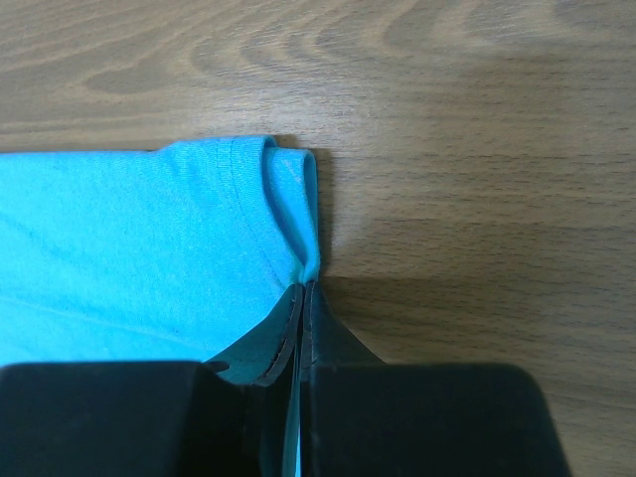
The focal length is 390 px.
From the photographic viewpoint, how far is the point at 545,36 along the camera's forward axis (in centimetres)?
10.8

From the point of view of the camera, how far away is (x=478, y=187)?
0.125 m

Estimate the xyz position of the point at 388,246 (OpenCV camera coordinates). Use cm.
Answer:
(2.4, 0.2, 14.1)

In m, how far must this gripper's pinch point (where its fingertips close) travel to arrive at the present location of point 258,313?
0.026

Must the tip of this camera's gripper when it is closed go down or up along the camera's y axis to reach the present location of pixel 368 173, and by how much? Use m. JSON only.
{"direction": "up", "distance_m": 0.043}

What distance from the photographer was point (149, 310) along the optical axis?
0.187 metres

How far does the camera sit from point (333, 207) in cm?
14.4

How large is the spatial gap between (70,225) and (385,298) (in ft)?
0.513

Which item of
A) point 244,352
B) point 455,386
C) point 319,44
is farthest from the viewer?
point 319,44

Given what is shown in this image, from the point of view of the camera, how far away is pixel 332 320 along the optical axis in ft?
0.344

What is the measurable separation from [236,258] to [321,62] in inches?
3.16

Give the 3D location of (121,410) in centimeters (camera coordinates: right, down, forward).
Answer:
(-1.6, 1.4, 3.2)

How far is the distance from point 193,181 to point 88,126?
7.0 centimetres

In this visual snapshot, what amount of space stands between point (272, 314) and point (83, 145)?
137mm

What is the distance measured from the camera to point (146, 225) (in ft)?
0.561

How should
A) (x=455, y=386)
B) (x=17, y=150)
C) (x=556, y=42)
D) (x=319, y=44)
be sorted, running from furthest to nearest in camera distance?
(x=17, y=150) > (x=319, y=44) > (x=556, y=42) > (x=455, y=386)

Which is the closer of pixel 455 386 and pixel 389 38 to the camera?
pixel 455 386

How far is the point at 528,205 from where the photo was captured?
0.121 metres

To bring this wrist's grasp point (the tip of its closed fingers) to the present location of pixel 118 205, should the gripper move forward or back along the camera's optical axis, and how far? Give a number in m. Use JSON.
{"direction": "forward", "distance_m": 0.024}

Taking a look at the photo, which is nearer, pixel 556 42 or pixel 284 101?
pixel 556 42

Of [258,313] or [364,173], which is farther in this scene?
[258,313]

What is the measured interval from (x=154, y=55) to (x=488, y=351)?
0.555 feet

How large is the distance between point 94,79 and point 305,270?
0.409 feet

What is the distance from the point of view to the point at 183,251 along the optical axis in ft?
0.553

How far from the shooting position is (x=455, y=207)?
0.129 metres

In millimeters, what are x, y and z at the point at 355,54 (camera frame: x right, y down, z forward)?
(12, -61, 128)

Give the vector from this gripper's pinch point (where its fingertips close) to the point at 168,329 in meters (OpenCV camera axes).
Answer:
(-0.067, 0.023, 0.036)
